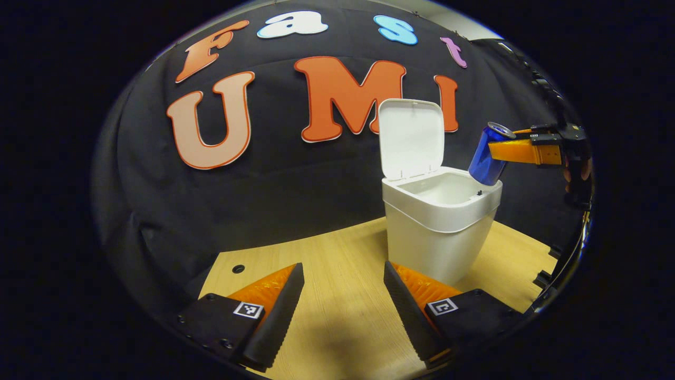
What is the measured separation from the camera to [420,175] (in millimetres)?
365

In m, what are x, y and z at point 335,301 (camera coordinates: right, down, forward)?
(-0.008, 0.274, 0.309)

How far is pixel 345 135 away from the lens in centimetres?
45.5

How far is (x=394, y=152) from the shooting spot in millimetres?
334

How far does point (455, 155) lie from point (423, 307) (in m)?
0.743

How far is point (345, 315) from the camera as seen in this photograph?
273 mm

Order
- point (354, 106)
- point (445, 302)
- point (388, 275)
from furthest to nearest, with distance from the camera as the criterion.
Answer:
point (354, 106)
point (388, 275)
point (445, 302)

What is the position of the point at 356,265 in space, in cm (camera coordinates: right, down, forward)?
(4.8, 21.8, 41.6)

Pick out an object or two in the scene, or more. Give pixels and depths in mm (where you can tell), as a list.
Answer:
- bin [440,232]
- desk [337,264]: 430 mm

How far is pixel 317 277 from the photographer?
1.266 feet

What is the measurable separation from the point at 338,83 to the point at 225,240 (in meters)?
0.651

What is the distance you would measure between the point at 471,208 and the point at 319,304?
1.204ft

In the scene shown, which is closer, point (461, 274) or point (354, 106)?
point (461, 274)

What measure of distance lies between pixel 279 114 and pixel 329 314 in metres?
0.548

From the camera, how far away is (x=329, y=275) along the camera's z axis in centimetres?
39.0

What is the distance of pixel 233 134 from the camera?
34.1 cm

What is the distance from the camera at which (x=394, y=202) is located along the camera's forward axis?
288 millimetres

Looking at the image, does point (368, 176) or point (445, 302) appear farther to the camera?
point (368, 176)
